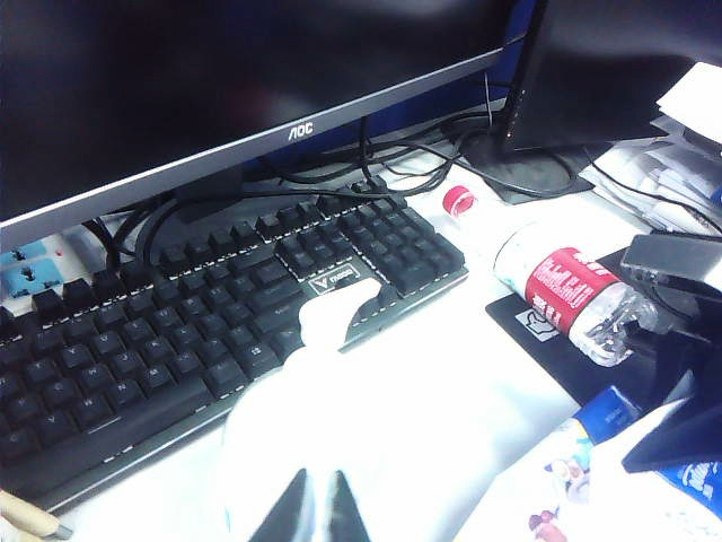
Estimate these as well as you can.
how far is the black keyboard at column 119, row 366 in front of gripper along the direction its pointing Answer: around 18.4 centimeters
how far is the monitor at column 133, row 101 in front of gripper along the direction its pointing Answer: around 21.0 centimeters
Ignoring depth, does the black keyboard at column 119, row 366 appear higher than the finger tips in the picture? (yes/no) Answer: yes
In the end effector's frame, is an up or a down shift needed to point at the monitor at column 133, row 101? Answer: up
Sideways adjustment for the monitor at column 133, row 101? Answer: 11.5 centimeters left
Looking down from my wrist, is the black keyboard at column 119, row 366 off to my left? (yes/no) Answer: yes
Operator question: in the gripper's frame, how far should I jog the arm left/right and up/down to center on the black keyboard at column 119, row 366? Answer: 14.8 centimeters left and 12.6 centimeters down
